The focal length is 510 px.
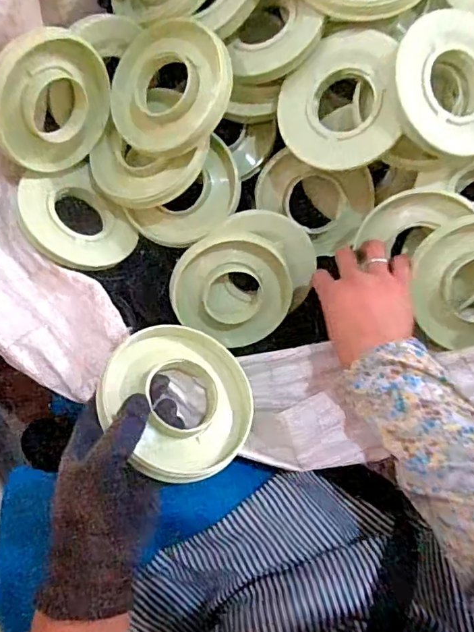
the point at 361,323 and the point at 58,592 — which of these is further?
the point at 361,323

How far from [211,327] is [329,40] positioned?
1.032 feet

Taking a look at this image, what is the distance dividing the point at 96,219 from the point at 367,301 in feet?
1.008

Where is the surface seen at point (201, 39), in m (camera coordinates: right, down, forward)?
(-0.036, -0.272, 0.503)

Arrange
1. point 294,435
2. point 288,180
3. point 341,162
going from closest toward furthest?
point 294,435 → point 341,162 → point 288,180

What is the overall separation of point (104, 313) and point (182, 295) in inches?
4.02

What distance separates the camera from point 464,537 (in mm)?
385

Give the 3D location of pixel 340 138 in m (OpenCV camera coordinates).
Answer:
(0.099, -0.172, 0.504)

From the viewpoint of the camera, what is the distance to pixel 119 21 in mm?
500

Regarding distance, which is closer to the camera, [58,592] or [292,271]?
[58,592]

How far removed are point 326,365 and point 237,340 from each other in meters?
0.109

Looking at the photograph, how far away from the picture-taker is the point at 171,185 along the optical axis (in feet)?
1.761

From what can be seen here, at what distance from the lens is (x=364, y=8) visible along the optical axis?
0.507 meters

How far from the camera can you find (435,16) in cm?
47.0

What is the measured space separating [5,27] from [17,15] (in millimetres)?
15

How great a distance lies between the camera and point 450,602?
414 mm

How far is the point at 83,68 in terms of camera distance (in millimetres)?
516

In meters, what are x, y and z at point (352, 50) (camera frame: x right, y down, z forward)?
(0.112, -0.260, 0.511)

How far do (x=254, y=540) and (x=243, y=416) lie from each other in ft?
0.368

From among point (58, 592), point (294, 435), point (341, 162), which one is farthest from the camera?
point (341, 162)

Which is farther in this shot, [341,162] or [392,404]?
[341,162]

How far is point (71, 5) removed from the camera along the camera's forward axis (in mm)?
485

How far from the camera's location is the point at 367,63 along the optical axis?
1.665ft
